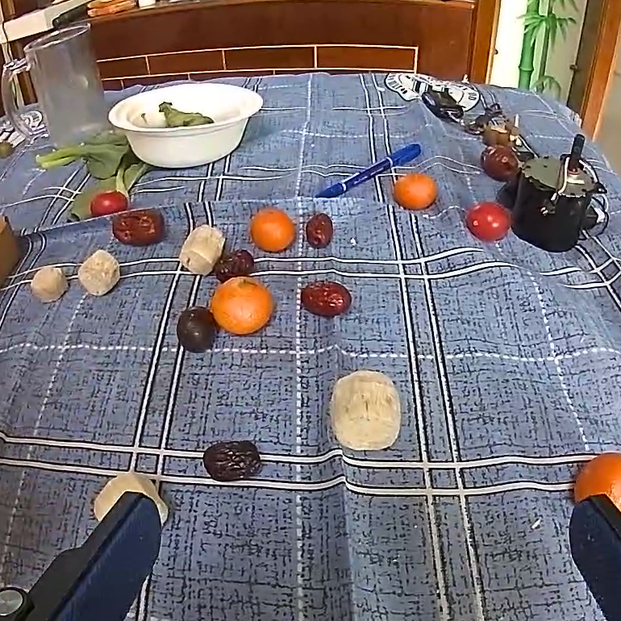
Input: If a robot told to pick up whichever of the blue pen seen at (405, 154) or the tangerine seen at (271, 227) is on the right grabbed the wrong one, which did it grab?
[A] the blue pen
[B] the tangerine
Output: [B] the tangerine
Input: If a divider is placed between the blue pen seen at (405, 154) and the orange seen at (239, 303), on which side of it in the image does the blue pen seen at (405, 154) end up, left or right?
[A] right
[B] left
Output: [A] right
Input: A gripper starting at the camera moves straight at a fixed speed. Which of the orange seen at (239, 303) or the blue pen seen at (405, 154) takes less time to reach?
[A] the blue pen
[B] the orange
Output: [B] the orange
